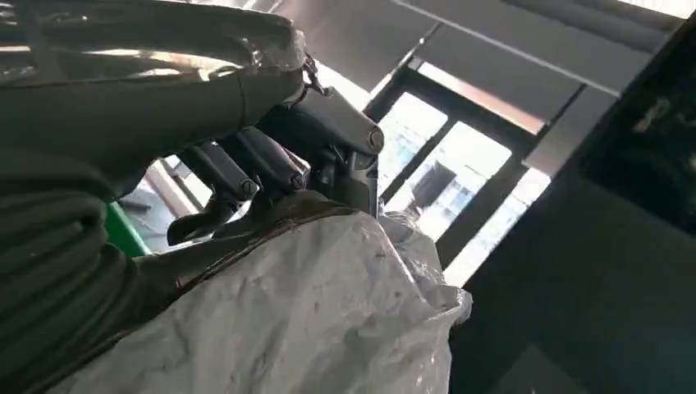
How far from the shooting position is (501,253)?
9.20 inches

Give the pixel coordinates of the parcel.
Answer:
(304,321)
